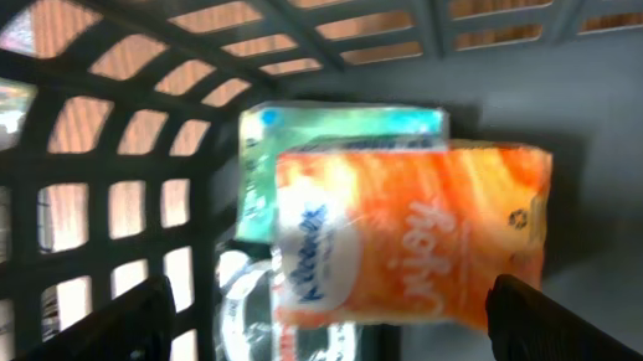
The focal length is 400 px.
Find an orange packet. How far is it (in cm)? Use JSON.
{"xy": [407, 225], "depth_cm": 10.8}
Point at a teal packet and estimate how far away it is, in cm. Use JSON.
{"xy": [281, 125], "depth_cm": 14.5}
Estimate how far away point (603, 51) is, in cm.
13.3
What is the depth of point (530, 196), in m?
0.10
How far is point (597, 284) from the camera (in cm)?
13.9
